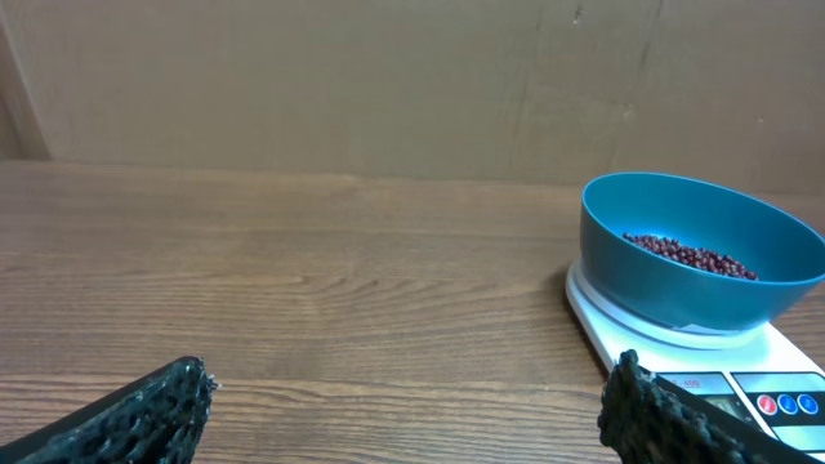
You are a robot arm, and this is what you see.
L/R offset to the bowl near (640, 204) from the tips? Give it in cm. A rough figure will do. 21 cm to the right
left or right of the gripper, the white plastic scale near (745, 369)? right
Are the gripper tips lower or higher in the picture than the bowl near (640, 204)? lower
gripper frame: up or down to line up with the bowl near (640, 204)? down
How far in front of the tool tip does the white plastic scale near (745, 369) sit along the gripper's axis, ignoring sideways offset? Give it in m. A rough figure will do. 0.15 m
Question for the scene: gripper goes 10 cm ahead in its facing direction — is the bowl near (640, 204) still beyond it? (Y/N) Y
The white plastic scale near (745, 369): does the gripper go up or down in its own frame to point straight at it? down
